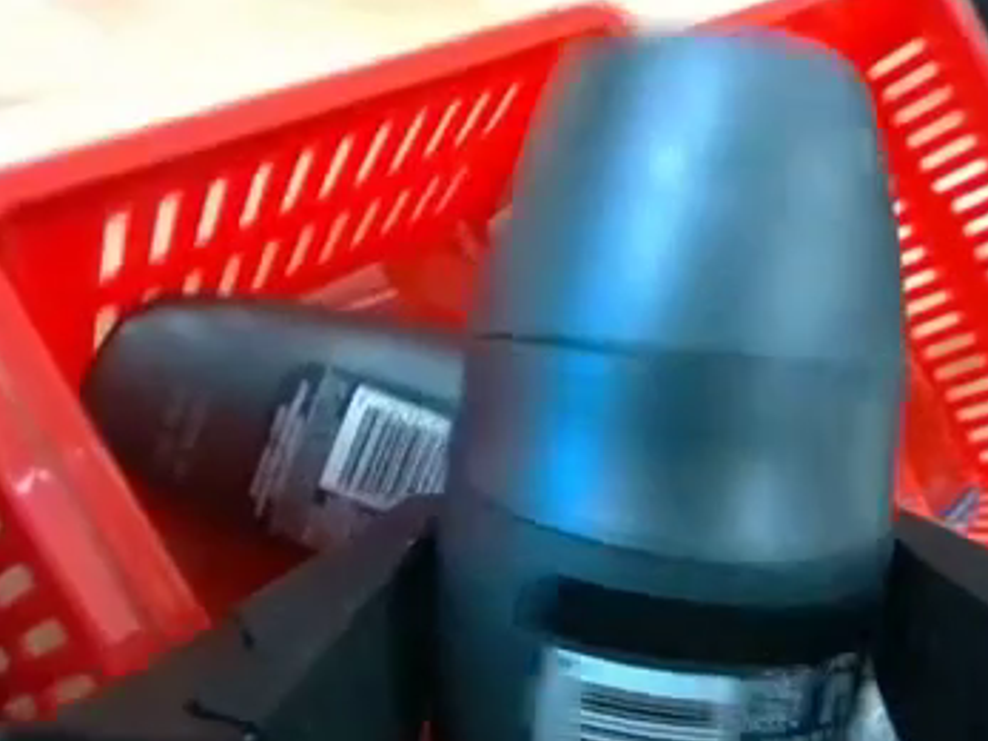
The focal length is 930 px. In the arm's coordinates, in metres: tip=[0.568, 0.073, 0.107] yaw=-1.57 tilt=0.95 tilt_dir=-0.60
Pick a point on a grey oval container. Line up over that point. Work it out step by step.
Grey oval container: pixel (676, 397)
Going straight down, the gripper lands at: (650, 537)
Error right in the image ≈ -0.023 m, after correcting for the viewing angle (in raw pixels, the point is right of the landing spot)
Error up in the image ≈ 0.004 m
Image right, in the arm's axes = (cos(yaw), sin(yaw)) = (cos(-1.57), sin(-1.57)) = (0.001, -1.000)
Image up, in the arm's axes = (-sin(yaw), cos(yaw)) = (1.000, 0.001)
Move = error right × image right + error up × image up = -0.023 × (0.001, -1.000) + 0.004 × (1.000, 0.001) = (0.004, 0.023) m
Goal = tip + move = (0.568, 0.073) + (0.004, 0.023) = (0.572, 0.096) m
Distance to move = √(0.004² + 0.023²) = 0.023 m
Lined up before the move (within 0.02 m)? 0.023 ≥ 0.02, so no
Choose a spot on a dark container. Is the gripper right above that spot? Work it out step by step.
Dark container: pixel (263, 437)
Going straight down, the gripper lands at: (650, 537)
Error right in the image ≈ -0.031 m
Error up in the image ≈ 0.020 m
Image right, in the arm's axes = (cos(yaw), sin(yaw)) = (cos(-1.57), sin(-1.57)) = (0.001, -1.000)
Image up, in the arm's axes = (-sin(yaw), cos(yaw)) = (1.000, 0.001)
Move = error right × image right + error up × image up = -0.031 × (0.001, -1.000) + 0.020 × (1.000, 0.001) = (0.020, 0.031) m
Goal = tip + move = (0.568, 0.073) + (0.020, 0.031) = (0.588, 0.104) m
Distance to move = √(0.020² + 0.031²) = 0.037 m
Lined up (within 0.02 m)? 0.037 ≥ 0.02, so no
